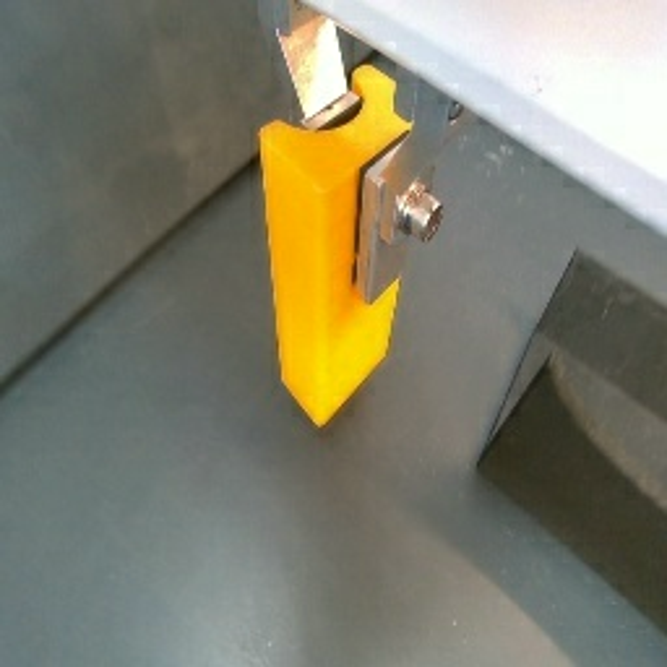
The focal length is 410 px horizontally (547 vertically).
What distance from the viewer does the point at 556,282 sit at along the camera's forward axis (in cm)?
26.2

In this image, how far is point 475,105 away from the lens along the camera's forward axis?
0.243 feet

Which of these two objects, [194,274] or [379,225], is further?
[194,274]

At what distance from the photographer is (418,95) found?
104mm

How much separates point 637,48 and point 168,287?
23.5 centimetres

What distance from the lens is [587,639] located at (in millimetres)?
174

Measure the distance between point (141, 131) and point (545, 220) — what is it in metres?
0.273

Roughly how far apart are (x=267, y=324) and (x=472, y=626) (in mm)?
154

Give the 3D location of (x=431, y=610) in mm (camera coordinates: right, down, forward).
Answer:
(46, 90, 177)

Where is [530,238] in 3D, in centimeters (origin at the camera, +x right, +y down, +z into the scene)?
(14.0, -5.1, 27.9)

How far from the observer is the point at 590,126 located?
6.3cm

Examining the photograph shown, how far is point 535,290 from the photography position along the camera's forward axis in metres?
0.259

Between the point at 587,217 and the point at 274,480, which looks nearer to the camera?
the point at 274,480

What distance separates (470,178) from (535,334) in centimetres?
11.2

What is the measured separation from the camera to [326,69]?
13.3 centimetres

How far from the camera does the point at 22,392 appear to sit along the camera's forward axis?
0.702 ft

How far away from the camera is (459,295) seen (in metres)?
0.254

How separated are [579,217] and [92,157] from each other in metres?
0.321

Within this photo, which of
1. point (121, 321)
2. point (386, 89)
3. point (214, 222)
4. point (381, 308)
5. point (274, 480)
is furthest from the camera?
point (214, 222)

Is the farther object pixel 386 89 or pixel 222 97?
pixel 222 97

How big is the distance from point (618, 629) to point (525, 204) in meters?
0.205

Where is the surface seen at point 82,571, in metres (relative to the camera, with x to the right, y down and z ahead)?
(-0.108, 0.078, 0.178)

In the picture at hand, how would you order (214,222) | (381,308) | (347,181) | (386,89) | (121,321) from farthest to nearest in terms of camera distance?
(214,222), (121,321), (381,308), (386,89), (347,181)
